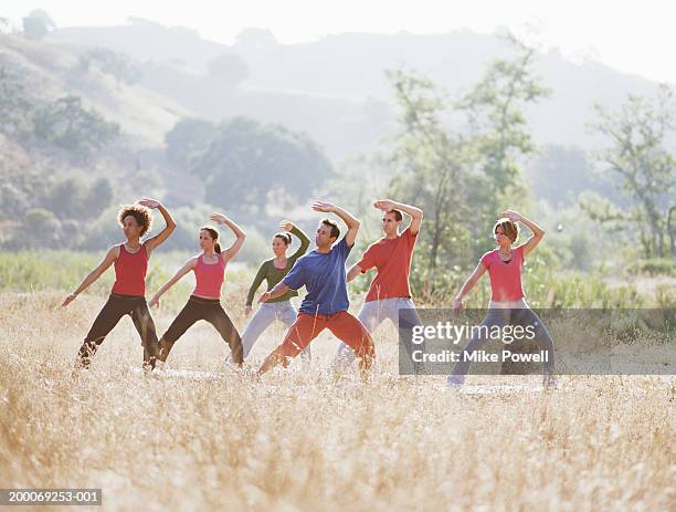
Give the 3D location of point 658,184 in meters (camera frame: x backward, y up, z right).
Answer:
(-46.97, 3.78, 16.88)

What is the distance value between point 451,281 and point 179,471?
15.1 metres

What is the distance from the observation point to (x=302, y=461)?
4.69 meters

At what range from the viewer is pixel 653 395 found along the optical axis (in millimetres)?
8000

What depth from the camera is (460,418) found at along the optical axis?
608 cm

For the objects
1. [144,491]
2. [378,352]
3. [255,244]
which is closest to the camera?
[144,491]

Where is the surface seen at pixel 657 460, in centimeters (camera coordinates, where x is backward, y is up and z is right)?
(-558, -128, 200)

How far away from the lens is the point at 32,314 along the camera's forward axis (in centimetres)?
1242

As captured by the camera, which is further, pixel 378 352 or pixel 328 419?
pixel 378 352

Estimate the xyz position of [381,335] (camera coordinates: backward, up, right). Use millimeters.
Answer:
(-12227, -1089, 597)

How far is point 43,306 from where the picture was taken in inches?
543

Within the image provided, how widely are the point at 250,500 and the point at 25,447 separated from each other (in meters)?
1.87

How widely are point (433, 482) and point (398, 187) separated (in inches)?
1179

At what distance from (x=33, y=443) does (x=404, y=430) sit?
7.34 feet

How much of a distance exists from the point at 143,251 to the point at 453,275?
12.7 meters

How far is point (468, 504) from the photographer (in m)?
4.49

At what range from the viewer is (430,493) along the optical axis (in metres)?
4.40

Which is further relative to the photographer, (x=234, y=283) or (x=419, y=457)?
(x=234, y=283)

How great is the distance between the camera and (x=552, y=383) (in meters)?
8.27

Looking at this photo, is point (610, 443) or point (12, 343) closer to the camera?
point (610, 443)

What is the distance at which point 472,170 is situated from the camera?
38.8m

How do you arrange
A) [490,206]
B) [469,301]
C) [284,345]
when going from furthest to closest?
1. [490,206]
2. [469,301]
3. [284,345]

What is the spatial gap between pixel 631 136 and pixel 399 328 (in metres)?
42.8
